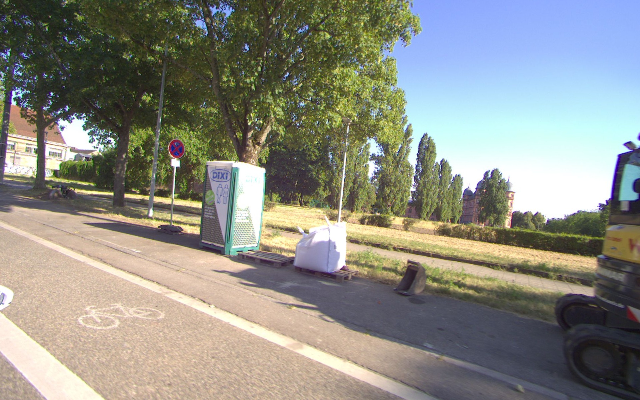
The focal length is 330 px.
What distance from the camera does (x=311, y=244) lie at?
6.83 meters

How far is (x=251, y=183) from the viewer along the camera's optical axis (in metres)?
8.57

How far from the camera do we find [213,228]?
8.38m

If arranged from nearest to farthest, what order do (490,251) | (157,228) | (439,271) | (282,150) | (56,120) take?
(439,271) → (157,228) → (490,251) → (56,120) → (282,150)

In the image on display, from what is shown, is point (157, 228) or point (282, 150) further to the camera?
point (282, 150)

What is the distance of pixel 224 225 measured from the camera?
825 centimetres

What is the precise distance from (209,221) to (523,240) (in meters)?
14.5

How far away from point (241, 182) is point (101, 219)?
786 cm

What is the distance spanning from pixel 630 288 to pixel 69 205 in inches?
776

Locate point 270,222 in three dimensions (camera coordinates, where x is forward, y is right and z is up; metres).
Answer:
(16.18, -2.53, -0.63)

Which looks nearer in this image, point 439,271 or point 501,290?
point 501,290

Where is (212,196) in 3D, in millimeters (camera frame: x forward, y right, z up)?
(8481, -2808, 319)

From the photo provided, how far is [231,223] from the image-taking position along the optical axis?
8171 millimetres

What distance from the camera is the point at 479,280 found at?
25.8 ft

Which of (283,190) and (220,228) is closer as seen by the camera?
(220,228)

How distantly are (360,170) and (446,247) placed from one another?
4825 centimetres

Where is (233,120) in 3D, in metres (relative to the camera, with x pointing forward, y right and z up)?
(12.21, -3.28, 3.18)

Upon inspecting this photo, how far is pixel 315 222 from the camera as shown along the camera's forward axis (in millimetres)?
18759

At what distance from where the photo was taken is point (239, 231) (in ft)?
27.3

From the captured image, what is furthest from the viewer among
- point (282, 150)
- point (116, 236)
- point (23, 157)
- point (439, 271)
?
point (23, 157)

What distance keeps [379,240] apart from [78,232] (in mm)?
9724

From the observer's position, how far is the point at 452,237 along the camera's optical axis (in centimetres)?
1748

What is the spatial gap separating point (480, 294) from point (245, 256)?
532 cm
